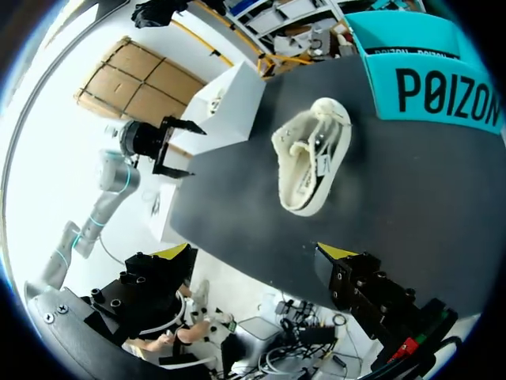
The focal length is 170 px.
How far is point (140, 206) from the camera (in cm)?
126.6
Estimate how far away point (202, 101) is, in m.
0.753
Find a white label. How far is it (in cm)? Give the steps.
Pixel: (322, 160)
Opposite edges: (323, 154), (323, 176)
Size in the image = 176 − 154 = 22 px
Actual size ≈ 3.6 cm
Depth = focal length × actual size / size in the image = 170 × 3.6 / 22 = 27.8 cm
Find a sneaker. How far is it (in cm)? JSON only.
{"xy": [311, 144], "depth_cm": 23.2}
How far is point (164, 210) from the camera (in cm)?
115.5
